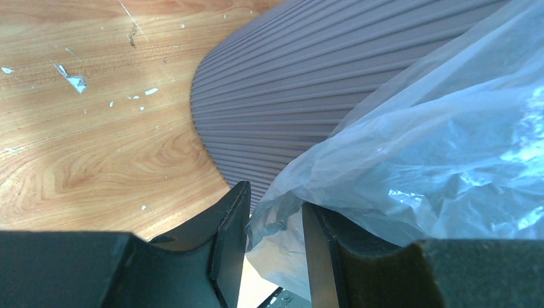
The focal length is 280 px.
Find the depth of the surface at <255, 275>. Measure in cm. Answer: 26 centimeters.
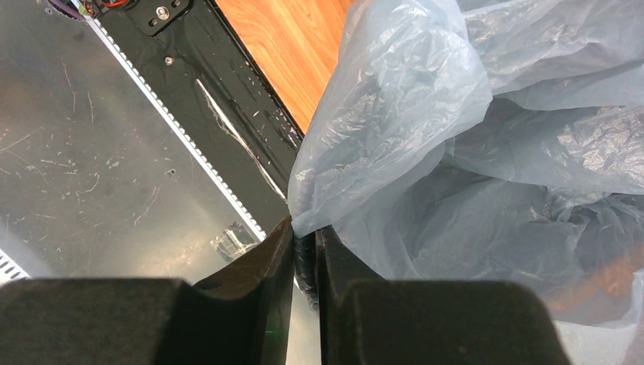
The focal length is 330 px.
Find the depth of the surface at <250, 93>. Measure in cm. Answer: 40 centimeters.
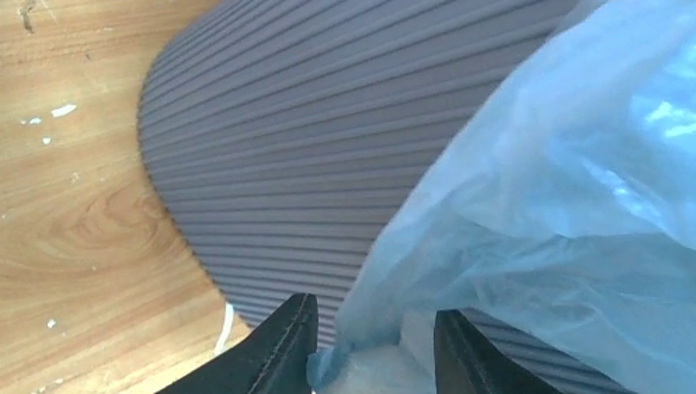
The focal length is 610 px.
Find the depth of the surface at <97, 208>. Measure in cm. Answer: 24 centimeters.
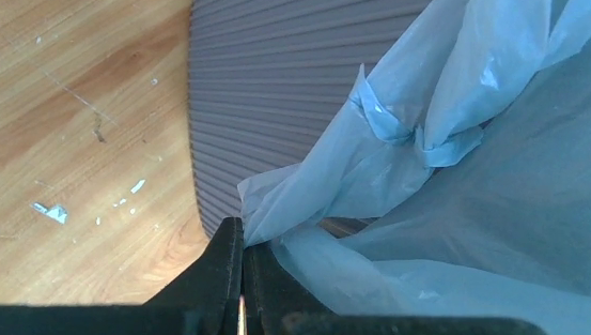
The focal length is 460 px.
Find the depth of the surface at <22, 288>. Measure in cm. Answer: 21 centimeters.
